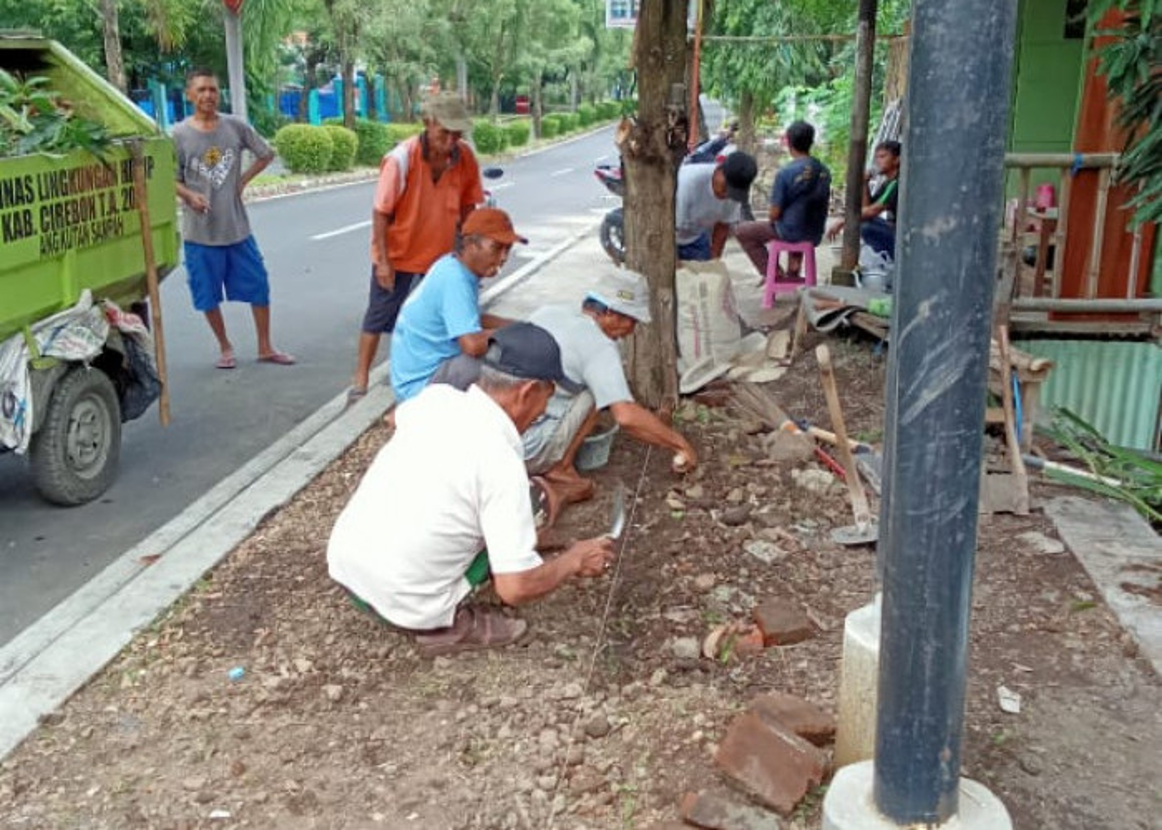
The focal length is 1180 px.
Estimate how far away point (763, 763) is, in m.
2.945
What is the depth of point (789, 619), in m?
3.773
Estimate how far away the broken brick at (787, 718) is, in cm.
317.2
